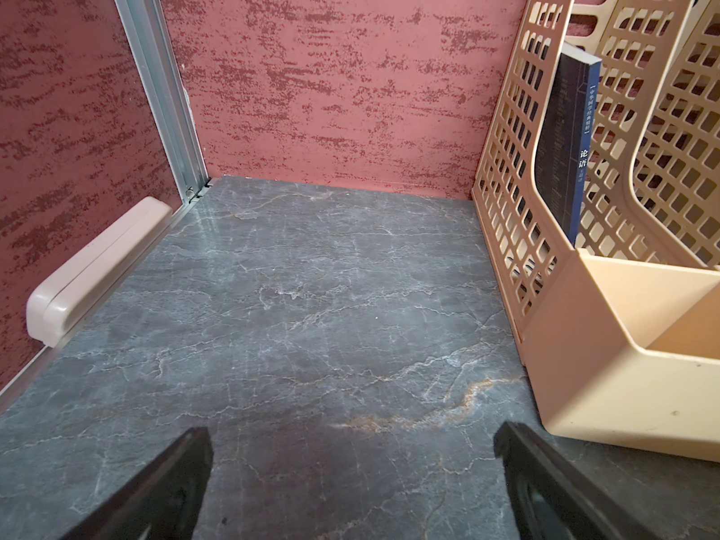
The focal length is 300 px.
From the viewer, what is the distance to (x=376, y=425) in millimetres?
199

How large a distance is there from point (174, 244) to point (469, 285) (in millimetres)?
311

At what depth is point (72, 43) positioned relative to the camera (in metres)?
0.275

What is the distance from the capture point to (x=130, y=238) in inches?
12.02

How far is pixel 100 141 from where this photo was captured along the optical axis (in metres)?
0.313

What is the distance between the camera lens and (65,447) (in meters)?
0.179

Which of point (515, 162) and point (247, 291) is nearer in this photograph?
point (247, 291)

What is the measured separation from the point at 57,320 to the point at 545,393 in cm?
37.1

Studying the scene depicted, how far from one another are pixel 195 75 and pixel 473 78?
34.8 centimetres

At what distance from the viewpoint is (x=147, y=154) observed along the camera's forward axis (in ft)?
1.245

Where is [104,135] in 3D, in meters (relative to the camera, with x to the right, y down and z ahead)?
(-0.272, -0.135, 0.317)

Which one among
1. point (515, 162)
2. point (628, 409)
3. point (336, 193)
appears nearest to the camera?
point (628, 409)

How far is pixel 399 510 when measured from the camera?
0.167 m

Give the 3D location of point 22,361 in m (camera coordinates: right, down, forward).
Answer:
(-0.281, 0.071, 0.248)

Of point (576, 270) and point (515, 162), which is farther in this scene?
point (515, 162)

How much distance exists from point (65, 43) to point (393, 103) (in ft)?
1.081

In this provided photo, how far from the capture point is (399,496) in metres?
0.171
